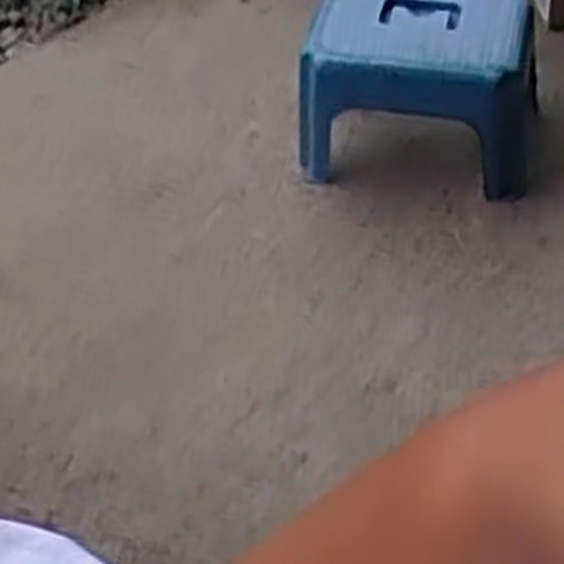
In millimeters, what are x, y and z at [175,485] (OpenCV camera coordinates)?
(-108, 208, 1243)

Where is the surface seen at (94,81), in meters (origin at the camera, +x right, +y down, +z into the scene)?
(-0.252, -0.271, 1.638)

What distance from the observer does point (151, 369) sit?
135.9cm

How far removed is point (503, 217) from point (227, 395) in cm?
40.7

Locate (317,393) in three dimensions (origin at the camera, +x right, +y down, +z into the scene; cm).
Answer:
(3.9, 12.1, 130.7)

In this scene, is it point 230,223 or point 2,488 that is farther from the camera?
point 230,223

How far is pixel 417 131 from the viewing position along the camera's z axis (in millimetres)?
1445

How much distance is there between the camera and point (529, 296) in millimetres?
1367

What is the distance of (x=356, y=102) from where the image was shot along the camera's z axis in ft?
4.679

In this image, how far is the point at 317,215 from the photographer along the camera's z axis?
148.9 cm

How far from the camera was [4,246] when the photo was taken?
1475 mm

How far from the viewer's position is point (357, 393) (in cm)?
131.3

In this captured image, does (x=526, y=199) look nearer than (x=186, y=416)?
No

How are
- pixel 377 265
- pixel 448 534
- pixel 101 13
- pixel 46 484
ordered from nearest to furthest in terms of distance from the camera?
pixel 448 534
pixel 46 484
pixel 377 265
pixel 101 13

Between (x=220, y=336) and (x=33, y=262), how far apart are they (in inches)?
9.90

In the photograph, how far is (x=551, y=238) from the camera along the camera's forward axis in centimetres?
142.6

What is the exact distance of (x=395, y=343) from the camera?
4.412ft

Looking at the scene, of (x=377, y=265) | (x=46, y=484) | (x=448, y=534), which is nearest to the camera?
(x=448, y=534)

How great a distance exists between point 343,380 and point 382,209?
10.08 inches

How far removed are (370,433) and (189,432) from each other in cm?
20.1

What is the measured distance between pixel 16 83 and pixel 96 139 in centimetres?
16.1

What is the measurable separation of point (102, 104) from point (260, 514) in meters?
0.671

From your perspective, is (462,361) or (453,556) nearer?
(453,556)
